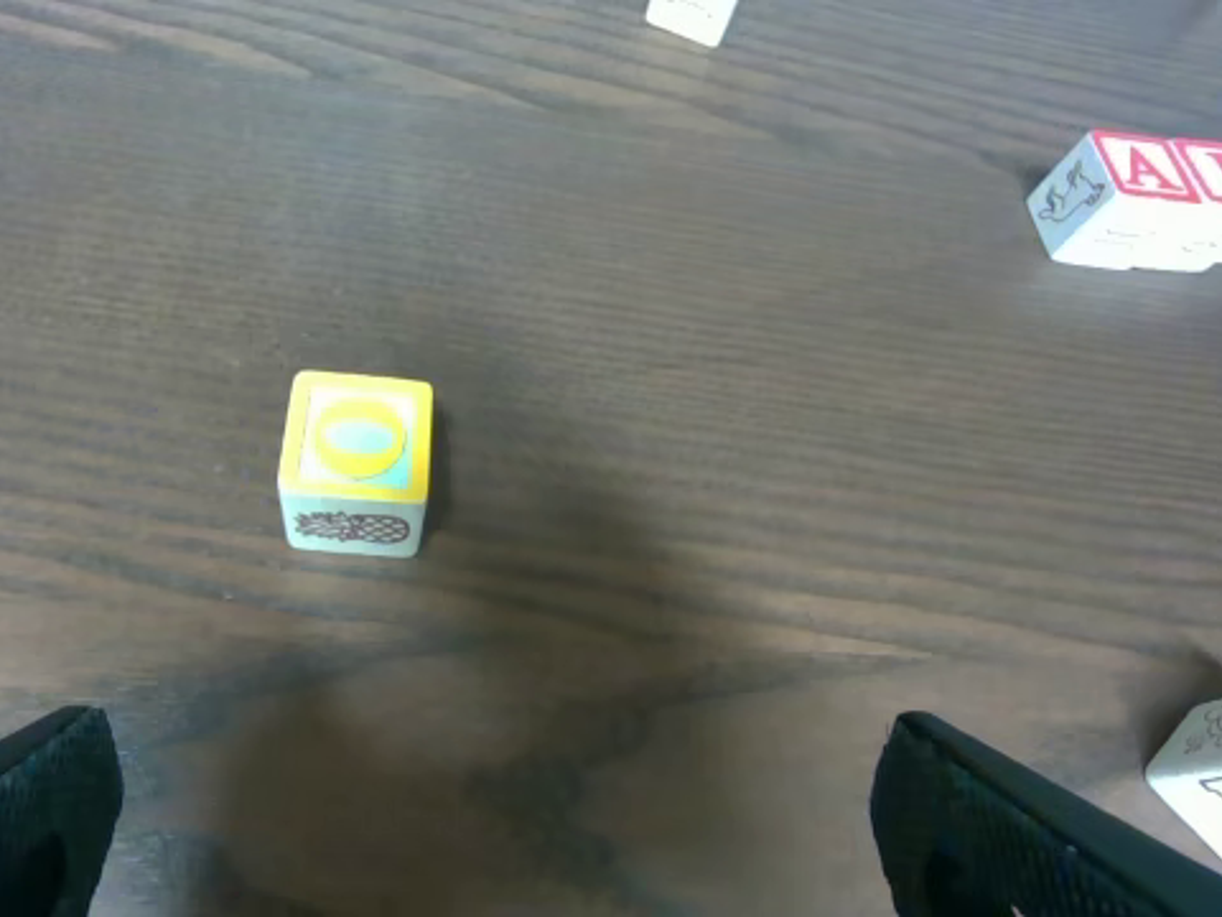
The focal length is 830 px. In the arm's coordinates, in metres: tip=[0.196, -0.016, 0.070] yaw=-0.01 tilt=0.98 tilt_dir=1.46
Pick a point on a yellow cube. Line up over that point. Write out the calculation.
Yellow cube: at (360, 459)
Going straight down, the gripper lands at: (423, 828)
Error right in the picture ≈ -0.018 m
Error up in the picture ≈ 0.066 m
Picture right, in the arm's axes = (cos(yaw), sin(yaw)) = (cos(-0.01), sin(-0.01)) = (1.000, -0.010)
Picture up, in the arm's axes = (-sin(yaw), cos(yaw)) = (0.010, 1.000)
Move = error right × picture right + error up × picture up = -0.018 × (1.000, -0.010) + 0.066 × (0.010, 1.000) = (-0.017, 0.066) m
Goal = tip + move = (0.196, -0.016) + (-0.017, 0.066) = (0.179, 0.050) m
Length of the move = √((-0.017)² + 0.066²) = 0.068 m
Lined up already (within 0.02 m)? 0.068 ≥ 0.02, so no
